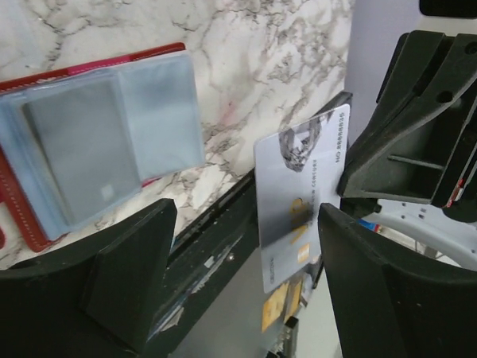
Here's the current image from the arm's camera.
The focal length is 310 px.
Prompt: The credit card at <299, 162> closer than 0.02 meters to the fingertips?
[A] No
[B] Yes
Response: A

Prompt: Under 0.065 meters from my fingertips to the red card holder at <11, 191>?
[A] No
[B] Yes
Response: A

